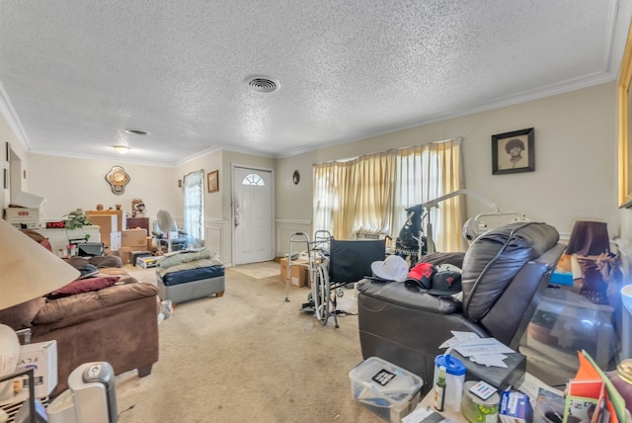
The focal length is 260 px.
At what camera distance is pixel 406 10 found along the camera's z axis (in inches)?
64.3

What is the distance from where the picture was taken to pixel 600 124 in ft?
7.95

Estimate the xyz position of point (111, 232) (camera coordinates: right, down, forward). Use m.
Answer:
(-4.03, 0.42, 5.20)

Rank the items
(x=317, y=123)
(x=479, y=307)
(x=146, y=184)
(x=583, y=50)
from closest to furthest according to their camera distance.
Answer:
(x=479, y=307) → (x=583, y=50) → (x=317, y=123) → (x=146, y=184)

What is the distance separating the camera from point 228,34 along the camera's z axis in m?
1.85

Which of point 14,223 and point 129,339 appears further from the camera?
point 14,223

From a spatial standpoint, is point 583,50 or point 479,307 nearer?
point 479,307

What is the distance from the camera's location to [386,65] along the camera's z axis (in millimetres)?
2254

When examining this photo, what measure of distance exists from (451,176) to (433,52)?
168 cm

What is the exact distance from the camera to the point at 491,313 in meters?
1.29

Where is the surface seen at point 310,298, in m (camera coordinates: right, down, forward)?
(-0.06, 1.04, 3.14)

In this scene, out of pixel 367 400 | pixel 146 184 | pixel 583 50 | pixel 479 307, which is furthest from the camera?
pixel 146 184

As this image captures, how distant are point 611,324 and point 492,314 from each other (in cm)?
123

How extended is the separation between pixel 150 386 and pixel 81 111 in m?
3.39

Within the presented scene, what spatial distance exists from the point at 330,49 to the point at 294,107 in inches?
47.0

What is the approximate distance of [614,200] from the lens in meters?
2.35

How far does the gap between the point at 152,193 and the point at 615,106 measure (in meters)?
8.27

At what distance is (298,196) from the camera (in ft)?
18.0

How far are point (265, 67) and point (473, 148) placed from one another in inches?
101

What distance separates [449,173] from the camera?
3342 mm

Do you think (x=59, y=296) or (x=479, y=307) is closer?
(x=479, y=307)

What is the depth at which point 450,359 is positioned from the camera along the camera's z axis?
0.99 meters

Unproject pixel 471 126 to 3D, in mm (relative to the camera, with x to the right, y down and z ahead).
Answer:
(1891, -1026, 3215)
